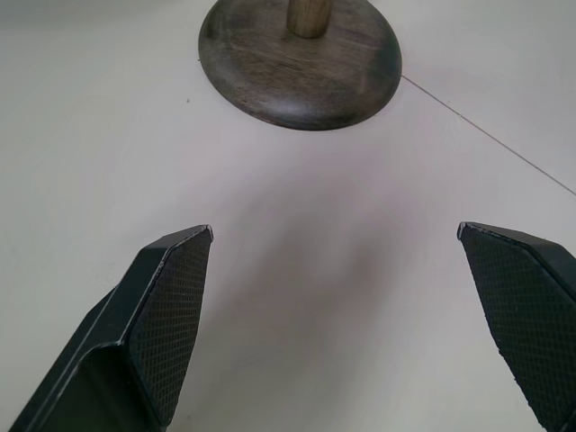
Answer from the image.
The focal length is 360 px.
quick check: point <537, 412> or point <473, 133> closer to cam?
Point <537, 412>, I think.
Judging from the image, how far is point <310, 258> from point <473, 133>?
Roughly 14.5 centimeters in a straight line.
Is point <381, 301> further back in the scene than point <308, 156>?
Nope
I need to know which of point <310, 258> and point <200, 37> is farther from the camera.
It's point <200, 37>.
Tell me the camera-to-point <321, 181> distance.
Looks like 19.7 centimeters.
